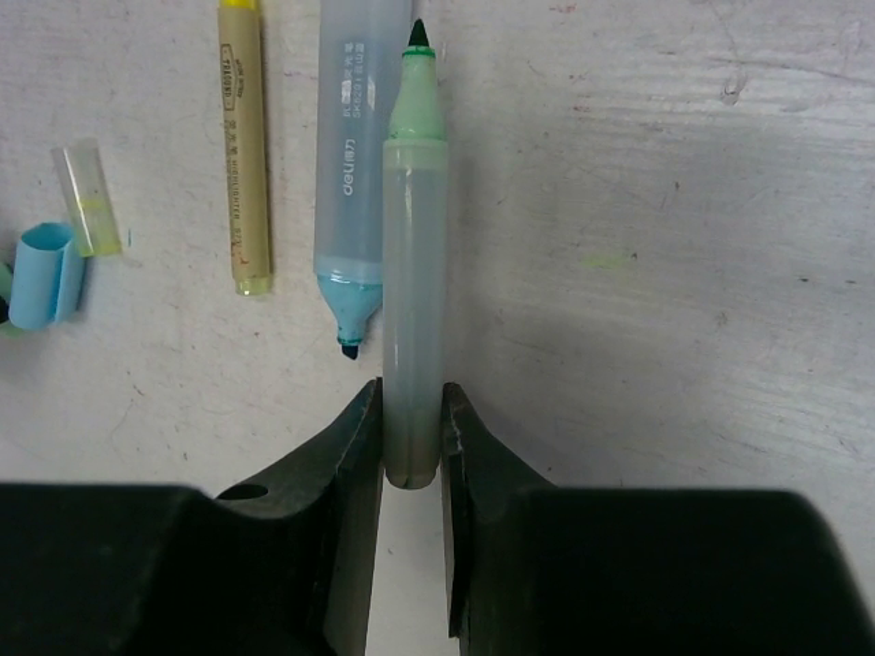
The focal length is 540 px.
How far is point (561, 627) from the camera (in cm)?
3.1
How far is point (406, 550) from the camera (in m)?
0.18
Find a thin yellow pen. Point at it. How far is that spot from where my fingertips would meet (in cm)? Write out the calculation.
Where the fingertips would meet: pixel (415, 395), depth ≈ 14.9 cm
Thin yellow pen: pixel (248, 233), depth ≈ 16.1 cm
Forward = object depth − fingertip depth = 16.1 − 14.9 = 1.2 cm
Right of the fingertips ≈ -5.1 cm
Down from the fingertips ≈ -4.8 cm
Distance = √(forward² + right² + down²) = √(1.2² + (-5.1)² + (-4.8)²) = 7.1 cm
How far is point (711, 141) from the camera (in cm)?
11.3
